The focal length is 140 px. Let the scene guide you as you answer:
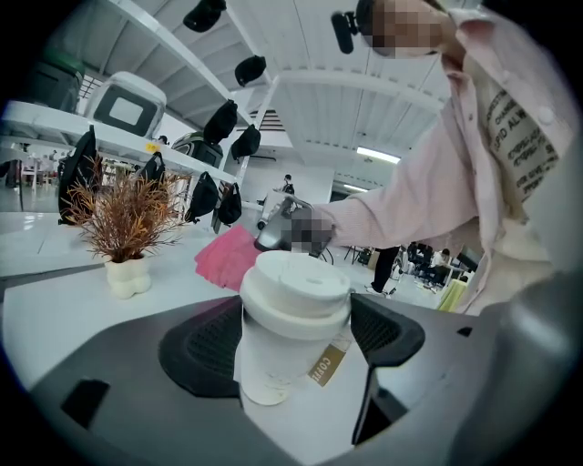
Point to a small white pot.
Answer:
[129, 278]

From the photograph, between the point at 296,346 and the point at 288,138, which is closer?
the point at 296,346

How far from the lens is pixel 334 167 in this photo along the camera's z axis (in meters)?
4.412

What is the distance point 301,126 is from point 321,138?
57.3cm

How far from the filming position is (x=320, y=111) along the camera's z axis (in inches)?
80.46

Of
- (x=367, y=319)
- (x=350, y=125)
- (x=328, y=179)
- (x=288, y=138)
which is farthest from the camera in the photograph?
(x=328, y=179)

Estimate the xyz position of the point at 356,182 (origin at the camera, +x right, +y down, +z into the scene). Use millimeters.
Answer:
(2353, -1824, 4787)

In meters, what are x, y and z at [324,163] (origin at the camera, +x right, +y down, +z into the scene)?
(1.019, -2.255, 4.278)

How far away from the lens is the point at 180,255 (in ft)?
1.347

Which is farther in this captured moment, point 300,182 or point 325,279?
point 300,182

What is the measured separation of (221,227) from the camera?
98.8 cm

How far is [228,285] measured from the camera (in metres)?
0.096

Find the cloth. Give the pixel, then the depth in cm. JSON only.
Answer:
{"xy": [231, 258], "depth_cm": 10.8}

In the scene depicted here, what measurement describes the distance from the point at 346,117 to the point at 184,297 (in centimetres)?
307.0

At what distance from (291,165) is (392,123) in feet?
10.598

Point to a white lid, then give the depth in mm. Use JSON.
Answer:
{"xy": [293, 304], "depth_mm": 66}

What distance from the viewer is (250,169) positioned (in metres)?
4.503

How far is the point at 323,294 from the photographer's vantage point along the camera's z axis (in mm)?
68

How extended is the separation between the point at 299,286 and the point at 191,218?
70.9cm

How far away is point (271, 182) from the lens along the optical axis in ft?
14.626
